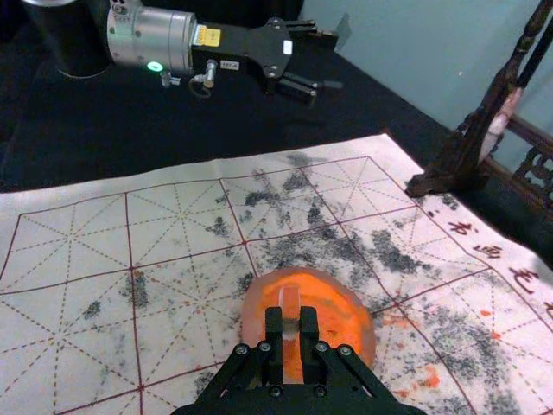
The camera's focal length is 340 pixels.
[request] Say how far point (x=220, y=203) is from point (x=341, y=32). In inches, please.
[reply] Roughly 22.4 in
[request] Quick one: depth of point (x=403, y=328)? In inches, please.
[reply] Roughly 10.1 in
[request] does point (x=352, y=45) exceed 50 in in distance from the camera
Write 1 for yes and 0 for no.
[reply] 0
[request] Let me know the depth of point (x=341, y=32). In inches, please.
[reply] Roughly 28.8 in
